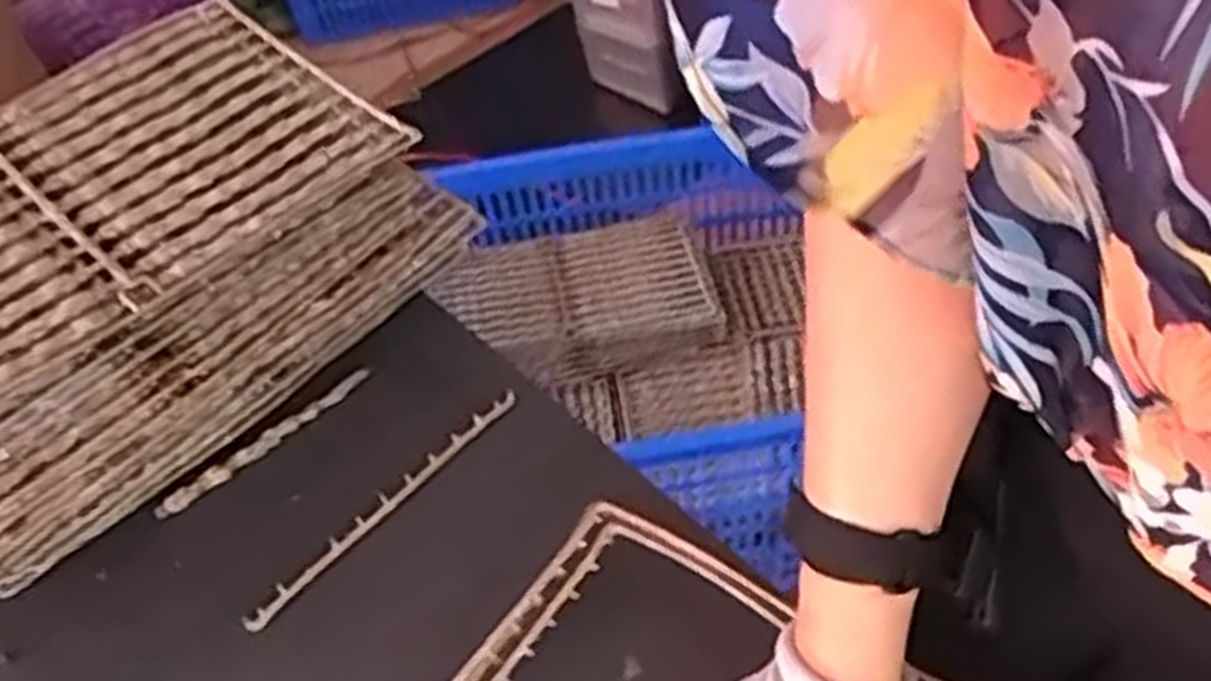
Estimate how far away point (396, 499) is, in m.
0.650
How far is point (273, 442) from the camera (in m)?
0.680
